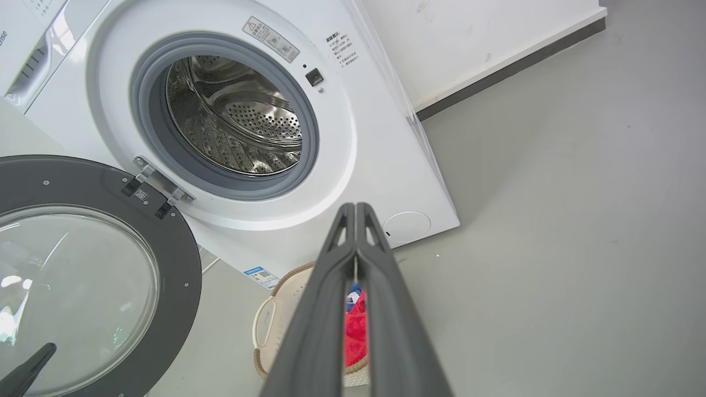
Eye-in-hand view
ok so point column 253, row 131 and the door located at column 176, row 265, which one is further away from the camera in this shot
A: point column 253, row 131 B: the door located at column 176, row 265

A

Point column 393, row 94 or point column 529, row 138: which one is farther away from the camera?
A: point column 393, row 94 B: point column 529, row 138

B

Point column 421, row 173 is how far from the camera?
A: 113 millimeters B: 543 millimeters C: 51 millimeters D: 247 millimeters

B

What is the depth value of point column 352, row 342?
A: 954 millimeters B: 260 millimeters C: 498 millimeters D: 136 millimeters

C

